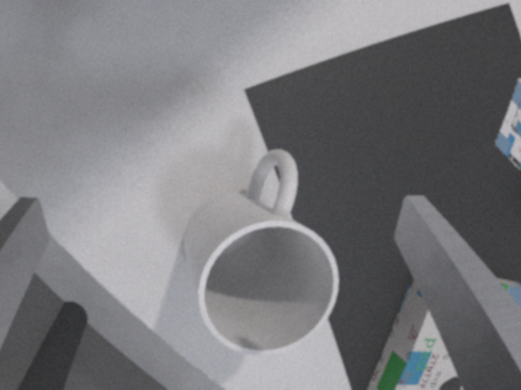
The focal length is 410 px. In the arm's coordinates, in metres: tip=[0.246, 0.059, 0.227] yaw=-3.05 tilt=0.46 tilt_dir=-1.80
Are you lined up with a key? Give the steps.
Key: pixel (451, 384)
Going straight down, the gripper lands at: (181, 170)
Offset right in the picture ≈ 0.246 m
Offset up in the picture ≈ -0.207 m
Picture right, in the arm's axes = (cos(yaw), sin(yaw)) = (cos(-3.05), sin(-3.05)) = (-0.996, -0.091)
Picture up, in the arm's axes = (-sin(yaw), cos(yaw)) = (0.091, -0.996)
Move = offset right * picture right + offset up * picture up = 0.246 * (-0.996, -0.091) + (-0.207) * (0.091, -0.996) = (-0.264, 0.184) m
Goal = tip + move = (0.246, 0.059) + (-0.264, 0.184) = (-0.018, 0.243) m
Length of the move = sqrt((-0.264)^2 + 0.184^2) = 0.322 m
Lined up (within 0.02 m)? 0.322 >= 0.02, so no
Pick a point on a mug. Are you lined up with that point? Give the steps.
Mug: pixel (260, 267)
Going straight down, the gripper lands at: (181, 170)
Offset right in the picture ≈ 0.060 m
Offset up in the picture ≈ -0.077 m
Picture right, in the arm's axes = (cos(yaw), sin(yaw)) = (cos(-3.05), sin(-3.05)) = (-0.996, -0.091)
Picture up, in the arm's axes = (-sin(yaw), cos(yaw)) = (0.091, -0.996)
Move = offset right * picture right + offset up * picture up = 0.060 * (-0.996, -0.091) + (-0.077) * (0.091, -0.996) = (-0.067, 0.071) m
Goal = tip + move = (0.246, 0.059) + (-0.067, 0.071) = (0.179, 0.130) m
Length of the move = sqrt((-0.067)^2 + 0.071^2) = 0.098 m
Lined up (within 0.02 m)? 0.098 >= 0.02, so no
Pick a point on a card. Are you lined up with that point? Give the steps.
Card: pixel (520, 124)
Going straight down, the gripper lands at: (181, 170)
Offset right in the picture ≈ 0.352 m
Offset up in the picture ≈ 0.043 m
Picture right, in the arm's axes = (cos(yaw), sin(yaw)) = (cos(-3.05), sin(-3.05)) = (-0.996, -0.091)
Picture up, in the arm's axes = (-sin(yaw), cos(yaw)) = (0.091, -0.996)
Move = offset right * picture right + offset up * picture up = 0.352 * (-0.996, -0.091) + 0.043 * (0.091, -0.996) = (-0.347, -0.075) m
Goal = tip + move = (0.246, 0.059) + (-0.347, -0.075) = (-0.101, -0.016) m
Length of the move = sqrt((-0.347)^2 + (-0.075)^2) = 0.355 m
Lined up (within 0.02 m)? 0.355 >= 0.02, so no
